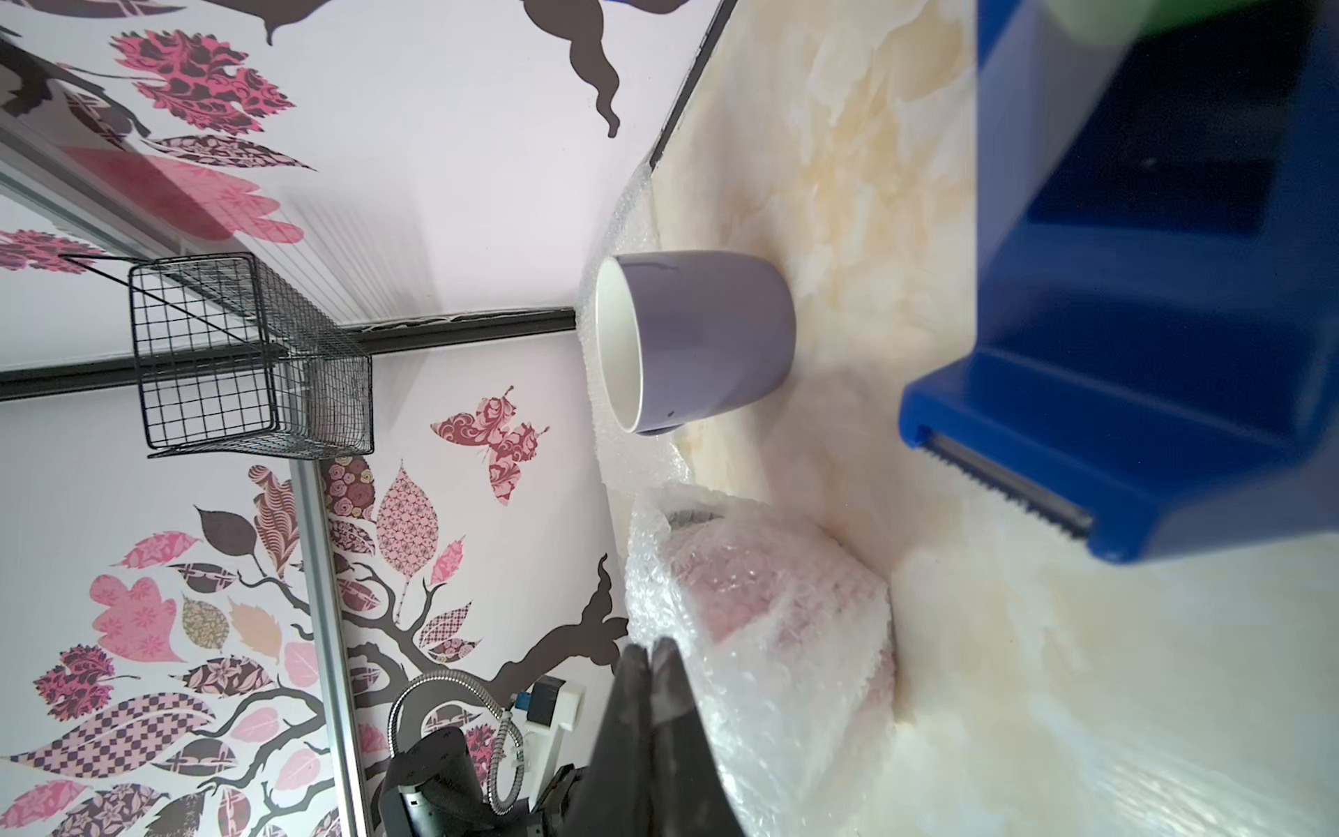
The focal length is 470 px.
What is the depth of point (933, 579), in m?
0.18
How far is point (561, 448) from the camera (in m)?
0.84
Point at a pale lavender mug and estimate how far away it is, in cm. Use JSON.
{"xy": [694, 315], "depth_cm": 21.8}
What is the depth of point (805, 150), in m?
0.22
